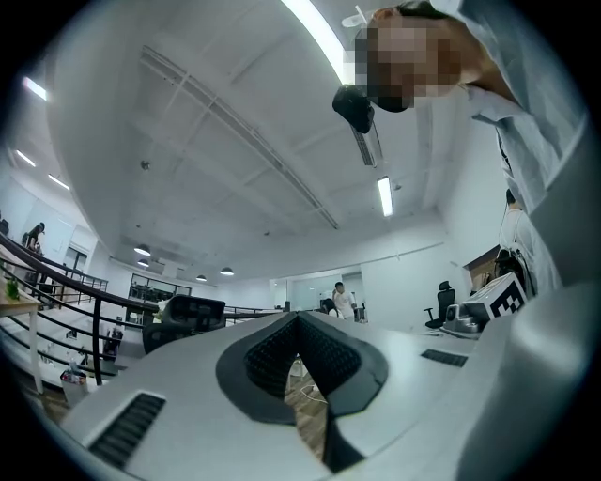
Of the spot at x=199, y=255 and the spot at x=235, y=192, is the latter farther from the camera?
No
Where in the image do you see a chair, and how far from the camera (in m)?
x=183, y=319, 0.52 m
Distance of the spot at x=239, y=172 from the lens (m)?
2.57 m, roughly.
